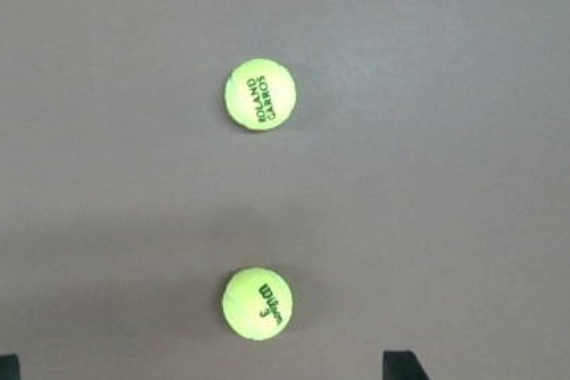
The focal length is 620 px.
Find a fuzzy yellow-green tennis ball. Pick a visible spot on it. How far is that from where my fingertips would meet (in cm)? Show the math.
Where the fingertips would meet: pixel (202, 363), depth ~ 16.4 cm
Fuzzy yellow-green tennis ball: pixel (258, 295), depth ~ 57.0 cm
Forward = object depth - fingertip depth = 57.0 - 16.4 = 40.6 cm
Right of the fingertips ~ 2.6 cm
Down from the fingertips ~ 8.4 cm
Total distance = sqrt(forward**2 + right**2 + down**2) = sqrt(40.6**2 + 2.6**2 + 8.4**2) = 41.5 cm
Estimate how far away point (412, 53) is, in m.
0.62
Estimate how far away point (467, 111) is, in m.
0.62
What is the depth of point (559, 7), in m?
0.62
